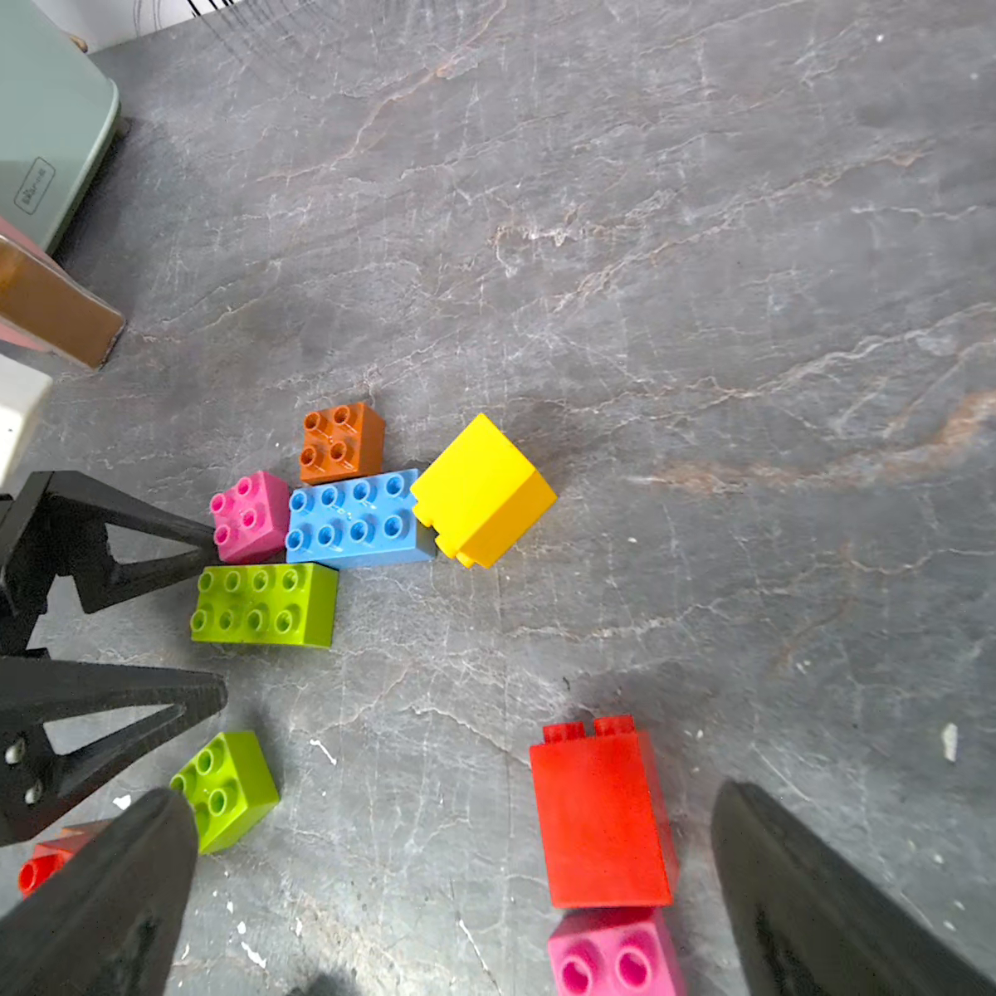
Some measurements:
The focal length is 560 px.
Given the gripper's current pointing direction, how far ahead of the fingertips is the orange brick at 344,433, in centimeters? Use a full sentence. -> In the gripper's forward direction, the gap from the tips to the orange brick at 344,433 measures 17.1 cm.
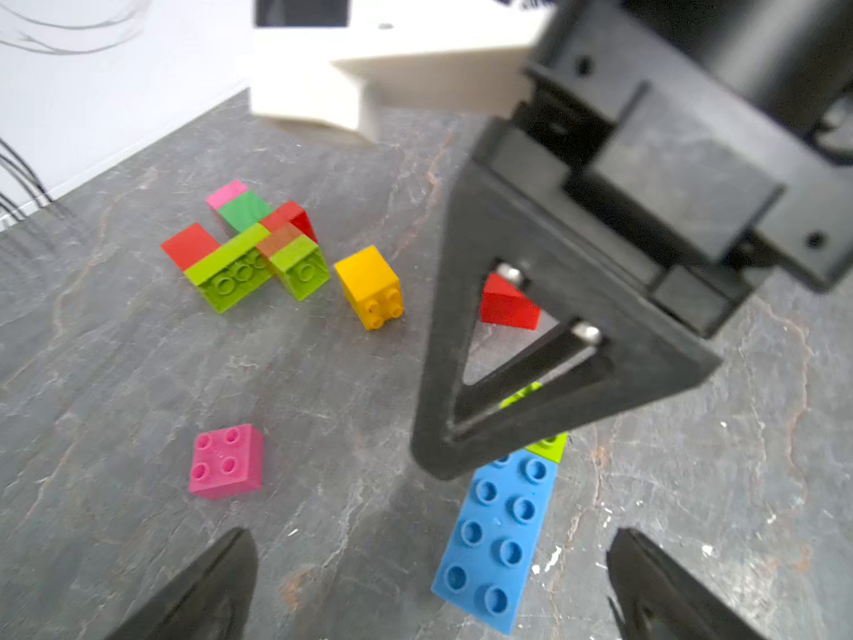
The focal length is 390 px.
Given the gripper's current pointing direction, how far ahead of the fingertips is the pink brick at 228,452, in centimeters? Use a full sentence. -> In the gripper's forward direction, the gap from the tips to the pink brick at 228,452 measures 10.8 cm.
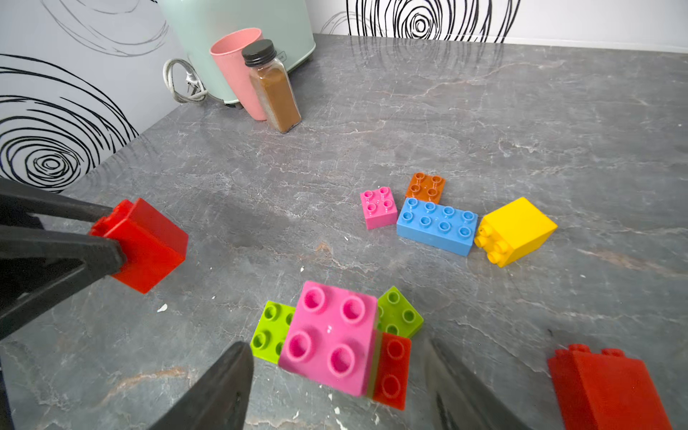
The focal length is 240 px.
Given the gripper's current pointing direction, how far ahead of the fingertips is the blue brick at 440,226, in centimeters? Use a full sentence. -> In the gripper's forward direction, the gap from the tips to the blue brick at 440,226 measures 12.3 cm.
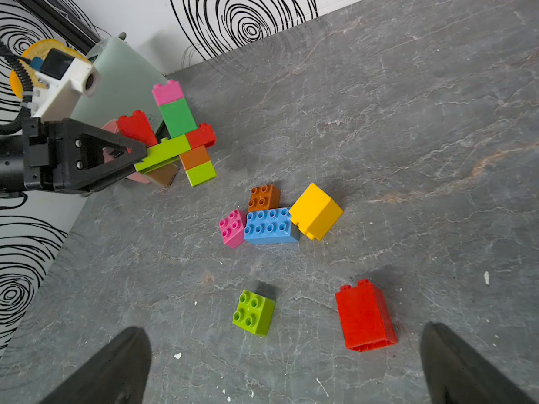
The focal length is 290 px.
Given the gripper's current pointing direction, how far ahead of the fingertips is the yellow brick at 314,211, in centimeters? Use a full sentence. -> In the gripper's forward direction, the gap from the tips to the yellow brick at 314,211 measures 18.0 cm.
